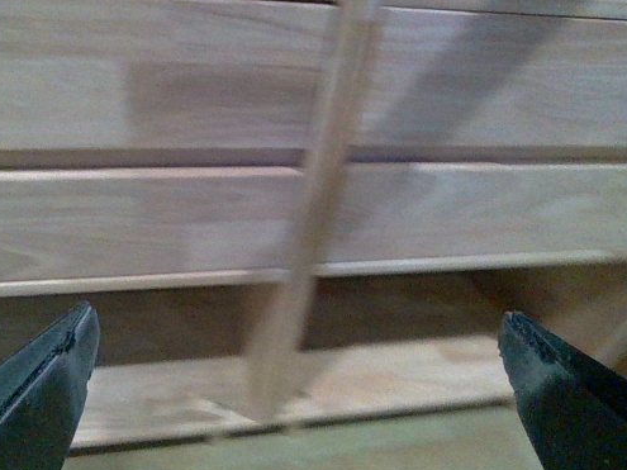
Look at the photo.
- How far is the flat wooden drawer fronts at pixel (x=75, y=74) from the end effector fingertips, in mm?
= 342
